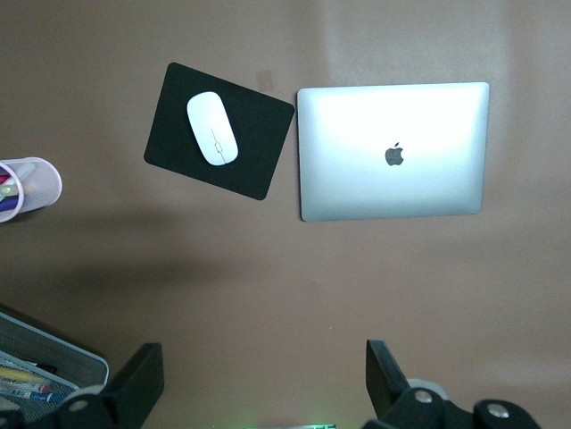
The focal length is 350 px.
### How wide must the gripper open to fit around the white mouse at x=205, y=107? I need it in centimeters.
5.4 cm

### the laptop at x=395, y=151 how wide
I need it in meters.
0.207 m

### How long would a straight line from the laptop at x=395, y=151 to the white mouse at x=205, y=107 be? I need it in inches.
12.0 in

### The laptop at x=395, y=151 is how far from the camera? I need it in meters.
0.554 m

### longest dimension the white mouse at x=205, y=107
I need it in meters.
0.109 m

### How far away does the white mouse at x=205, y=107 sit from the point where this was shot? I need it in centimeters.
52.3 cm

